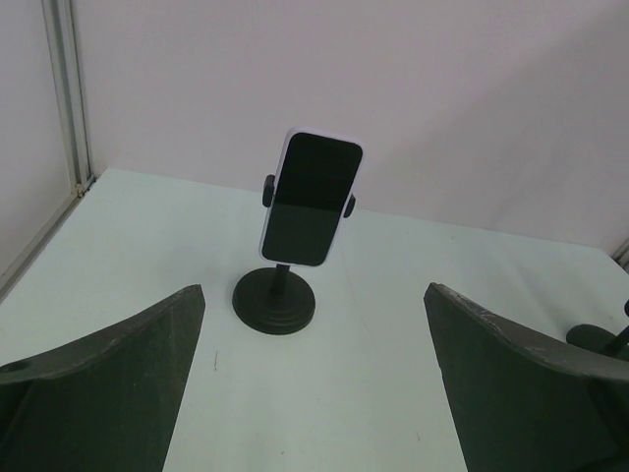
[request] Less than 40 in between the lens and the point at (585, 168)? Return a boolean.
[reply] True
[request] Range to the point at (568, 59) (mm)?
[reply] About 637 mm
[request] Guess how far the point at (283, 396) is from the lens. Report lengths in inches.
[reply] About 16.6 in
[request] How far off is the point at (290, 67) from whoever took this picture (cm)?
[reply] About 61.3 cm
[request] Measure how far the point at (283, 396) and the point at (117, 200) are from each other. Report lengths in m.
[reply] About 0.423 m
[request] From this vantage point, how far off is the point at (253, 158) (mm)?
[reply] About 702 mm
